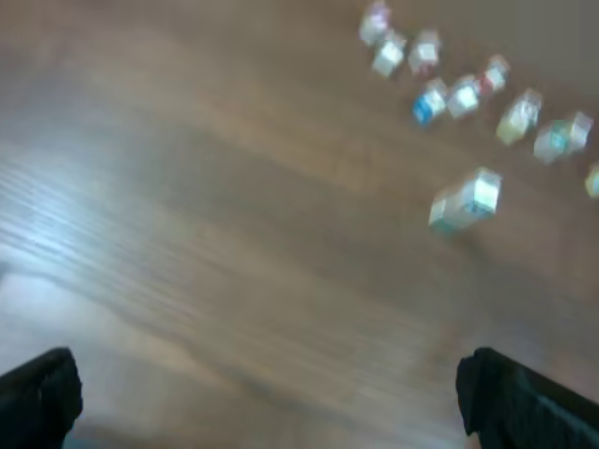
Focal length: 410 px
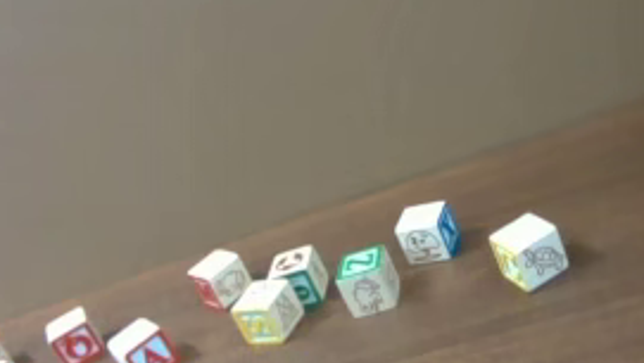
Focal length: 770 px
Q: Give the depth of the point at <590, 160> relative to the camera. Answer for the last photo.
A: 53.9 cm
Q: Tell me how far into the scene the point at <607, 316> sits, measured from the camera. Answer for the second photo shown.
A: 38.4 cm
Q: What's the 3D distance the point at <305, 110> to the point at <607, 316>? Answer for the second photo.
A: 31.8 cm
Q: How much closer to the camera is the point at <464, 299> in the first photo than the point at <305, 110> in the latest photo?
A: 9.9 cm
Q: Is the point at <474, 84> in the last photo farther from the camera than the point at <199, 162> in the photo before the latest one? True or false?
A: True
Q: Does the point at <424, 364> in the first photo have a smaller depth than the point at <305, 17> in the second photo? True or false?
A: True
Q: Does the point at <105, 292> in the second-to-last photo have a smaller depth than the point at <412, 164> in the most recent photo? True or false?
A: True
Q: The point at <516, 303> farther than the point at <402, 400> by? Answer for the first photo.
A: 9.6 cm
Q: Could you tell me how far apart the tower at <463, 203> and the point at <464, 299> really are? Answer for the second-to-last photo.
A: 12.9 cm
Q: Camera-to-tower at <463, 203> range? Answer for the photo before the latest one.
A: 49.0 cm
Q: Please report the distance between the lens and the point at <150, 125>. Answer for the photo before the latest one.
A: 47.9 cm
